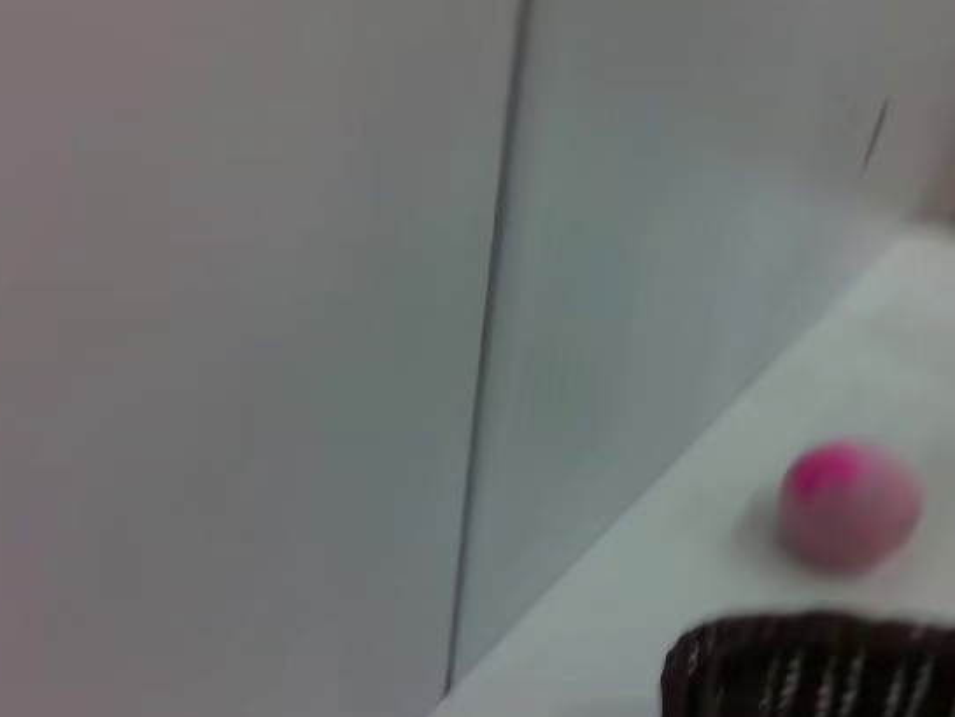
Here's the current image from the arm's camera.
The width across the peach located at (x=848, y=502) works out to 62mm.
